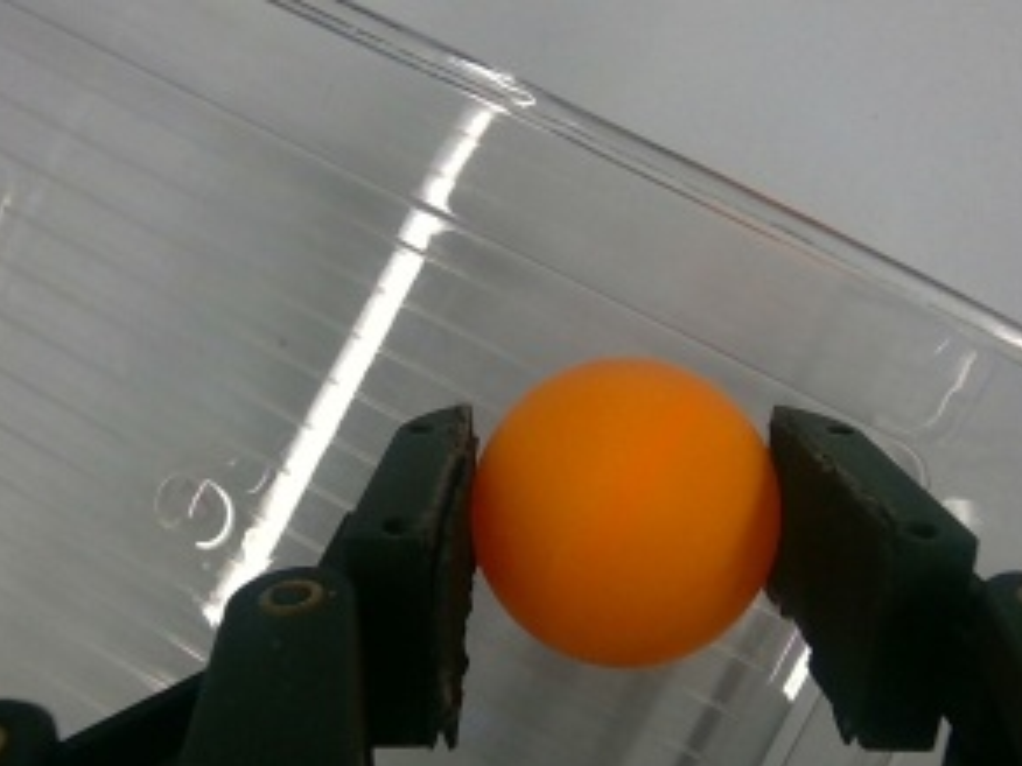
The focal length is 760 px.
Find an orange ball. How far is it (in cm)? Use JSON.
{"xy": [624, 487], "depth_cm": 7.6}
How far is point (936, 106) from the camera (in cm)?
14.9
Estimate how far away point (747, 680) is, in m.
0.15
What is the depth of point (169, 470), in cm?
16.3
